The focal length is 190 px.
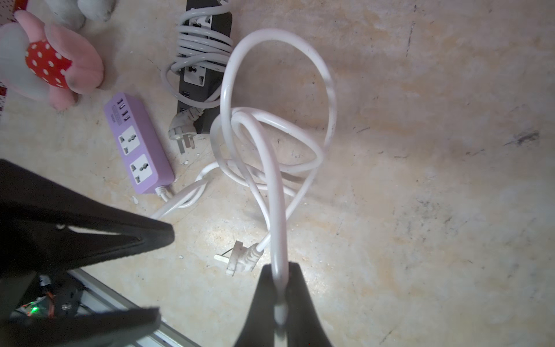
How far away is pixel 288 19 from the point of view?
286 mm

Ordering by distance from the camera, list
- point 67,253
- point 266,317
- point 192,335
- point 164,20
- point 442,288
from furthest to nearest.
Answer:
point 164,20 > point 192,335 > point 442,288 > point 67,253 > point 266,317

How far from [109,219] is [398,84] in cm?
31.0

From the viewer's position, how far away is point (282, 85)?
0.933ft

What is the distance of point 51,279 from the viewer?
0.359 metres

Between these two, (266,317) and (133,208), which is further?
(133,208)

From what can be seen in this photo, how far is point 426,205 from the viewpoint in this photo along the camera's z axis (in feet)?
0.775

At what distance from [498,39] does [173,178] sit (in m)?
0.465

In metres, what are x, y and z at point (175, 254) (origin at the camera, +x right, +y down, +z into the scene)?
(-0.170, 0.127, 0.318)

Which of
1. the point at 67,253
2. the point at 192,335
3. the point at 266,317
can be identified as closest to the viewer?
the point at 266,317

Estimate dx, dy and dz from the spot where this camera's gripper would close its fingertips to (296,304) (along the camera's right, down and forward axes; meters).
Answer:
(0.005, -0.006, -0.026)

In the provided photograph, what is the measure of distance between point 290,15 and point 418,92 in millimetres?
204

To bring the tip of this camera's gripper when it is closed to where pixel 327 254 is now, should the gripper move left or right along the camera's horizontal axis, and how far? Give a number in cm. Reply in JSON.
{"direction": "right", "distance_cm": 6.4}

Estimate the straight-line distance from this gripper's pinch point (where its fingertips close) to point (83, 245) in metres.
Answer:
0.118

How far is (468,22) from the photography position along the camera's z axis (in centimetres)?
23.2

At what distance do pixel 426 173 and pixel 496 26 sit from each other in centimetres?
17.6

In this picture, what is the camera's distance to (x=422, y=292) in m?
0.235

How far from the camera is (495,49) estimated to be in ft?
0.738

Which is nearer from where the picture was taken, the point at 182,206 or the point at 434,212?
the point at 434,212

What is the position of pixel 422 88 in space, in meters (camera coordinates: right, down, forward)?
(0.178, -0.095, 0.241)

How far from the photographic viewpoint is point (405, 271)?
0.786 ft

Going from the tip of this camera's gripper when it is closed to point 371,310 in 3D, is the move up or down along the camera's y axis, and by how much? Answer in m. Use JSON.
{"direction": "down", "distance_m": 0.115}

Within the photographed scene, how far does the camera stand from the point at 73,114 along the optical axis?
384mm

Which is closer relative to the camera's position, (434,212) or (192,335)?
(434,212)

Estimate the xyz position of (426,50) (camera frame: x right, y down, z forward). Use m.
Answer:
(0.183, -0.140, 0.242)

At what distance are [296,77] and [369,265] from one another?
256mm

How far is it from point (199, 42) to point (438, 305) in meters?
0.416
